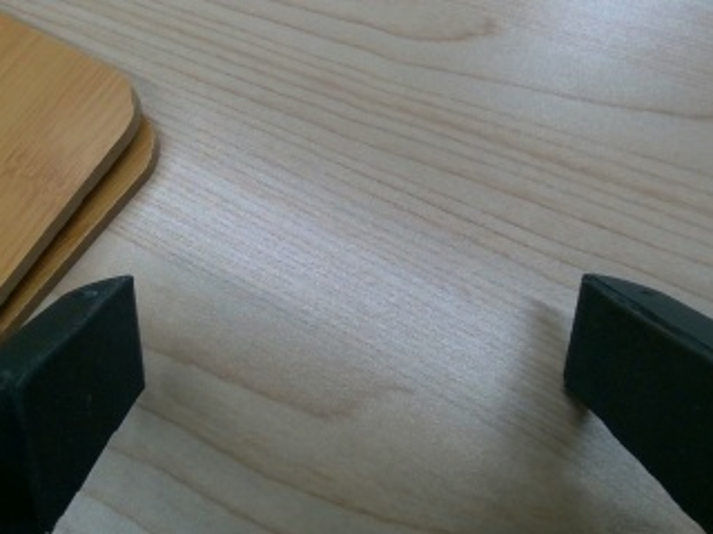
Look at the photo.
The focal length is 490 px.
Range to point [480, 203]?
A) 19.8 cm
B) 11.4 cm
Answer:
B)
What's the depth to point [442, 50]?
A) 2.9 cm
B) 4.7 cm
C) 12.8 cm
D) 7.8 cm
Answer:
C)
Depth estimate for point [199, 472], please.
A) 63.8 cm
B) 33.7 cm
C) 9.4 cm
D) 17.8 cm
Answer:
C)
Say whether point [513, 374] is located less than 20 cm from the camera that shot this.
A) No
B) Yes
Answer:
B)
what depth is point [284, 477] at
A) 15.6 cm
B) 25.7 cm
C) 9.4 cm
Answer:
C)
